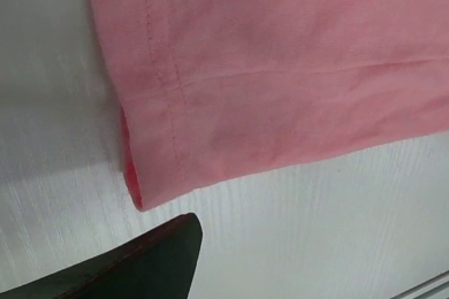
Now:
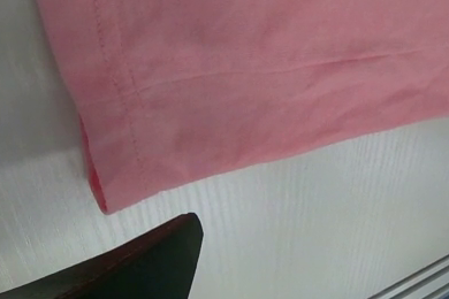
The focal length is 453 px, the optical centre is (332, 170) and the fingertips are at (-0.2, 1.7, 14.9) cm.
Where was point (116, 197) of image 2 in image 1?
[152, 193]
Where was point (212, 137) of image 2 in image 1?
[250, 136]
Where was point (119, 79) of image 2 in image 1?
[163, 74]
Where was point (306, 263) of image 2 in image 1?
[328, 265]
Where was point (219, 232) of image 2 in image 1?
[247, 230]
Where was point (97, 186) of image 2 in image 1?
[133, 182]
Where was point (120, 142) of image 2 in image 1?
[159, 137]
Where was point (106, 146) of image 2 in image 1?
[146, 142]
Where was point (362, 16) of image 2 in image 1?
[411, 19]
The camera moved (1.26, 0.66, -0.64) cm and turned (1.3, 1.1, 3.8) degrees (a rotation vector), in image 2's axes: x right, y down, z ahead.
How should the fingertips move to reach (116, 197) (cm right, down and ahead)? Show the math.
Same point in image 1: (152, 193)
Lens distortion: small
With the camera's turn undone = (152, 193) rotated by (-1.3, -1.1, -3.8) degrees = (144, 216)
Shift in x = 144 − 116 = 28 px
Pixels from centre = 144 − 332 = -188 px
Depth = (focal length × move right − pixels from centre × move ahead) ÷ shift = (453 × 1.26 − (-188) × (-0.64)) ÷ 28 = (570.78 − 120.32) ÷ 28 = 450.46 ÷ 28 = 16.1 cm
Right of the camera = (x − centre x) × depth ÷ focal length = (116 − 332) × 16.1 ÷ 453 = -7.7 cm
Down from the camera = (y − centre y) × depth ÷ focal length = (197 − 170) × 16.1 ÷ 453 = 1.0 cm
From the fingertips = (right, down, depth) − fingertips = (-7.7, 1.0, 16.1) − (-0.2, 1.7, 14.9) = (-7.5, -0.7, 1.2) cm
Between the fingers? no
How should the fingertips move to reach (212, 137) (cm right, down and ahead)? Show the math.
Same point in image 1: (250, 136)
Lens distortion: small
With the camera's turn undone = (250, 136) rotated by (-1.3, -1.1, -3.8) degrees = (239, 152)
Shift in x = 239 − 212 = 27 px
Pixels from centre = 239 − 332 = -93 px
Depth = (focal length × move right − pixels from centre × move ahead) ÷ shift = (453 × 1.26 − (-93) × (-0.64)) ÷ 27 = (570.78 − 59.52) ÷ 27 = 511.26 ÷ 27 = 18.9 cm
Right of the camera = (x − centre x) × depth ÷ focal length = (212 − 332) × 18.9 ÷ 453 = -5.0 cm
Down from the camera = (y − centre y) × depth ÷ focal length = (137 − 170) × 18.9 ÷ 453 = -1.4 cm
From the fingertips = (right, down, depth) − fingertips = (-5.0, -1.4, 18.9) − (-0.2, 1.7, 14.9) = (-4.8, -3.1, 4.0) cm
Between the fingers? no
